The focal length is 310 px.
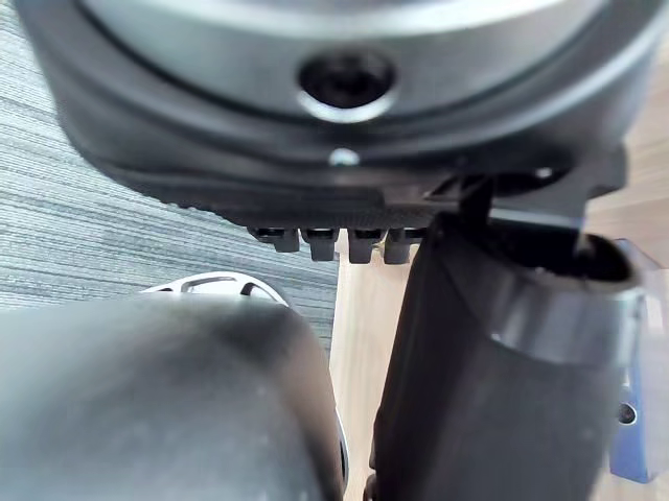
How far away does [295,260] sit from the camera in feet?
2.11

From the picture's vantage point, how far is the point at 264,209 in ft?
0.23

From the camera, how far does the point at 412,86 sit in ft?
0.14

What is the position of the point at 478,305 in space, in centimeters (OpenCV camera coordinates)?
(1.9, 0.5, 4.7)

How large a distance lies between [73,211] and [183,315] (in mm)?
529

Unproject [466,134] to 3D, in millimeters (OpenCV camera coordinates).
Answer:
(17, -19, 45)

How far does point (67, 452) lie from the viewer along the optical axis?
0.136 feet

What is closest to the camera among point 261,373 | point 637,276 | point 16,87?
point 637,276

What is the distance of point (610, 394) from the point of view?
0.05 m

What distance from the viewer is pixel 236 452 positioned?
0.05m

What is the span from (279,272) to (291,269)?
26 mm

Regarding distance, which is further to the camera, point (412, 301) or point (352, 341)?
point (352, 341)

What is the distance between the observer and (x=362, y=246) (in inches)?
4.84

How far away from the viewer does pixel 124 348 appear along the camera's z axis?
0.06 m

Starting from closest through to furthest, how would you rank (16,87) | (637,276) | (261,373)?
(637,276) → (261,373) → (16,87)

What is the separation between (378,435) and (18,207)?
59.5 cm

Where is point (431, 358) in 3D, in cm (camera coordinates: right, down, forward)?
(1.4, 1.5, 5.4)

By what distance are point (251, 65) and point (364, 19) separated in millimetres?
15

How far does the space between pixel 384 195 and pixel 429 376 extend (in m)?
0.03

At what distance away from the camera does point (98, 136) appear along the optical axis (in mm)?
48

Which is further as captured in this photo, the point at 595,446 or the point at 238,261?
the point at 238,261

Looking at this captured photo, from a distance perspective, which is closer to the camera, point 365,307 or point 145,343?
point 145,343
